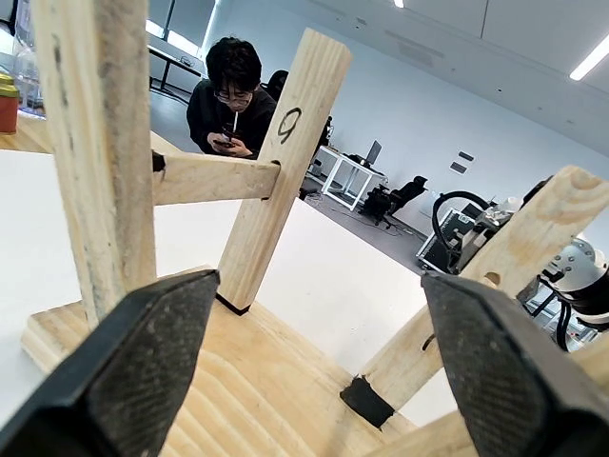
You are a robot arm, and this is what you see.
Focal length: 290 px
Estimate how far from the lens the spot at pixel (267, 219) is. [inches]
The spot at pixel (267, 219) sits about 9.3 inches away.
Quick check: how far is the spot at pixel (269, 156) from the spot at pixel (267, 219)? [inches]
It's about 1.9 inches.
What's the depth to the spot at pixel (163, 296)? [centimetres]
Estimated at 6.7 centimetres.
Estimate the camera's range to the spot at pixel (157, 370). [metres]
Looks like 0.064 metres.
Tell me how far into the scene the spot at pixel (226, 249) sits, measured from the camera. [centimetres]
Roughly 25.5 centimetres from the viewpoint.
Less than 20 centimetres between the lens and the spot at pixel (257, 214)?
no
